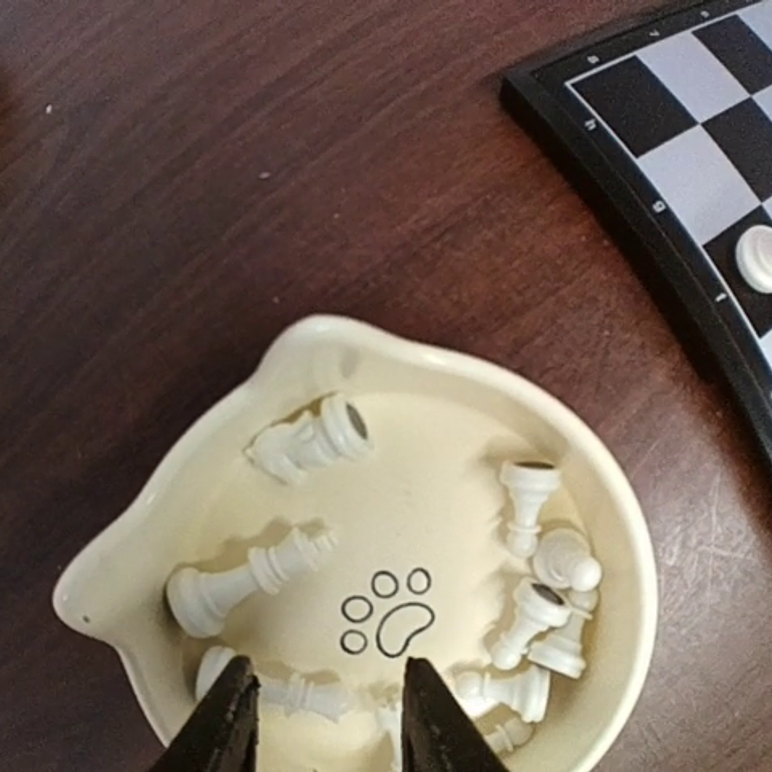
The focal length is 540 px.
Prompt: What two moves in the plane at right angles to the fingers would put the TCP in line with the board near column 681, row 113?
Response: right 11.0 cm, up 11.6 cm

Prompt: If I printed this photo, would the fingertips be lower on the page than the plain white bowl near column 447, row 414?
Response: yes

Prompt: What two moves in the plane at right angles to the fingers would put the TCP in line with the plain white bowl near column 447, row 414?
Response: right 2.9 cm, up 2.8 cm

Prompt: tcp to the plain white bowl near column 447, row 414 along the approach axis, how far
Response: 5.9 cm

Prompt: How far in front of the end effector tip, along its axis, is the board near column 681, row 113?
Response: 9.3 cm

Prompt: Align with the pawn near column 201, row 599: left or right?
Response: left

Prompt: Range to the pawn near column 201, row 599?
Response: 13.2 cm

